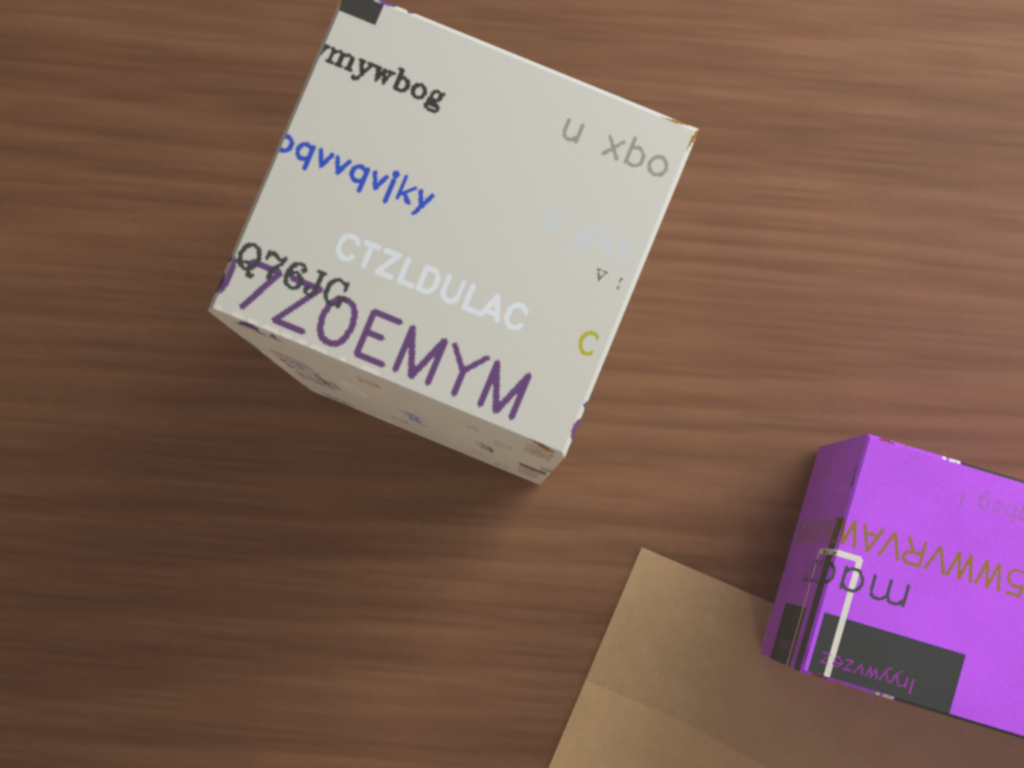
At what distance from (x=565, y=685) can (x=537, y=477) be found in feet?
0.259

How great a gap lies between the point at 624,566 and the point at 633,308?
0.249 ft

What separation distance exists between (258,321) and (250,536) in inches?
8.47

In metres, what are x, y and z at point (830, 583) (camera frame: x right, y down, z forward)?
(0.081, 0.050, 0.501)

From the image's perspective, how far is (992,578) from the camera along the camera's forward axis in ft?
1.644

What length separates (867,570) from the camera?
50.1cm

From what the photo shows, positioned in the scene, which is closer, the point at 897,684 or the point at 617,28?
the point at 897,684

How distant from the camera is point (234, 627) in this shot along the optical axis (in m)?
0.576

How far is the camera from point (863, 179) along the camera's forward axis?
0.587 m

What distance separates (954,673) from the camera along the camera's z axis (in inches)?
19.65

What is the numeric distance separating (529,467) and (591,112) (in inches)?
5.15

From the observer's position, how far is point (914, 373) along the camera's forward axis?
0.583m

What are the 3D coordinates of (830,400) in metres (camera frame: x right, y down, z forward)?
(0.094, 0.005, 0.582)

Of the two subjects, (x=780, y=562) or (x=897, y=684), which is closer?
(x=897, y=684)

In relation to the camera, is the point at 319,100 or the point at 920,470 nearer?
the point at 319,100

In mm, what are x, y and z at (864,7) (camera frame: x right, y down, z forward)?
(105, -113, 591)

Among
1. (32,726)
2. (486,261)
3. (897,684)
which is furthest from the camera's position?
(32,726)

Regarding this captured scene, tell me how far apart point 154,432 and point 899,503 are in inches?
8.59

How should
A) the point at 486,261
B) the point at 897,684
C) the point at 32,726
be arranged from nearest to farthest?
the point at 486,261 → the point at 897,684 → the point at 32,726

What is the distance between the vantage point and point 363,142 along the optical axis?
375 millimetres

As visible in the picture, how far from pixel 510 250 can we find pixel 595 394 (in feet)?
0.694

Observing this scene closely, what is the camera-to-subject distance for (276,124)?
0.587 metres

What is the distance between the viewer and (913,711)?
1.886ft
